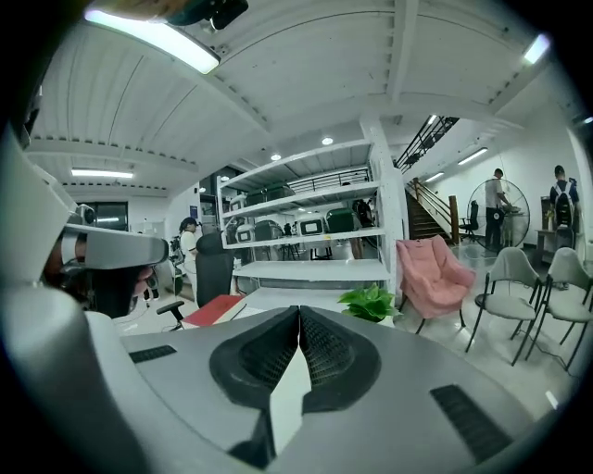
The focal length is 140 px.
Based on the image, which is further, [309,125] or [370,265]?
[309,125]

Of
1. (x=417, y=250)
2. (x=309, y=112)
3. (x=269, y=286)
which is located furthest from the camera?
(x=269, y=286)

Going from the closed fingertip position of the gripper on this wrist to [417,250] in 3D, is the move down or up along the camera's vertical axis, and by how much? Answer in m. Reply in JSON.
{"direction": "down", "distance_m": 0.101}

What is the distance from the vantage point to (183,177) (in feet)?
8.686

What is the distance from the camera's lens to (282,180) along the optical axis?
1.989 m

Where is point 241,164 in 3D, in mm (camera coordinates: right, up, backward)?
(-2686, 3419, -5859)

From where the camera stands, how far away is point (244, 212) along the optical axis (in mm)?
1643

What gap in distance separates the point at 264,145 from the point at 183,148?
1562mm

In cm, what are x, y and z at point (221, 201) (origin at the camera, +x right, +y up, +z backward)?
(-107.3, 50.0, -178.2)

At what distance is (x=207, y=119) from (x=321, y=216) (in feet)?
7.243

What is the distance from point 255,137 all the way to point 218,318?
2707 mm

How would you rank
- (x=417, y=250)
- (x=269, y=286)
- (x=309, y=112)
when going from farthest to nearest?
(x=269, y=286)
(x=309, y=112)
(x=417, y=250)

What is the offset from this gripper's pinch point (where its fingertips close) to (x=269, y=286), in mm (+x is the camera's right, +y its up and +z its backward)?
(-528, -846, -2320)

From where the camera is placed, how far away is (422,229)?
138.05 inches

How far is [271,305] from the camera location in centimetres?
179.4

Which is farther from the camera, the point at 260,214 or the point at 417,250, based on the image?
the point at 260,214

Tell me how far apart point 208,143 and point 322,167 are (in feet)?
7.151

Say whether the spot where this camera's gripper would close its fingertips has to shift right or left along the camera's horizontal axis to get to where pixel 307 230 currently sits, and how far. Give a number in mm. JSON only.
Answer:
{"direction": "right", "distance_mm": 100}

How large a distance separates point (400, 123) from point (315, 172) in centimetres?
548.5

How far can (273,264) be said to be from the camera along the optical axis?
2.094 meters

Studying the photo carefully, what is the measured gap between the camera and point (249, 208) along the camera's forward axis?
62.80 inches

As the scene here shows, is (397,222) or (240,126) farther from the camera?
(240,126)

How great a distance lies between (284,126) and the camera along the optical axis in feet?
6.353

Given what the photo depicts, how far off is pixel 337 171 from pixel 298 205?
2.401ft

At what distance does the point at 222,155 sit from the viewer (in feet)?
7.844

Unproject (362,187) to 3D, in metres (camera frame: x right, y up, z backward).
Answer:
(0.578, 0.448, -1.159)

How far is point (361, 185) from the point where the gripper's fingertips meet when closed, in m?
1.308
